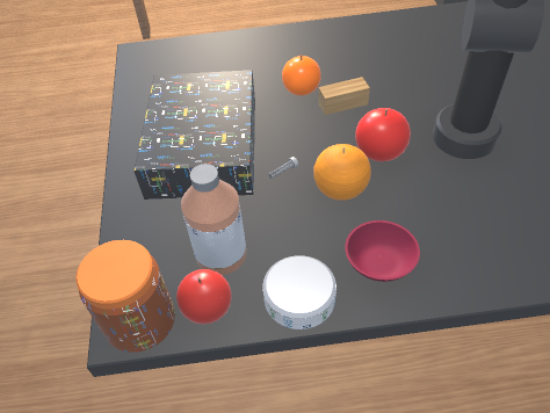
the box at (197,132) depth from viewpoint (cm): 74.8
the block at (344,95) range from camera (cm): 83.2
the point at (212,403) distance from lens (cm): 131.9
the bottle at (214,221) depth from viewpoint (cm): 58.1
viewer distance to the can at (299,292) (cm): 59.8
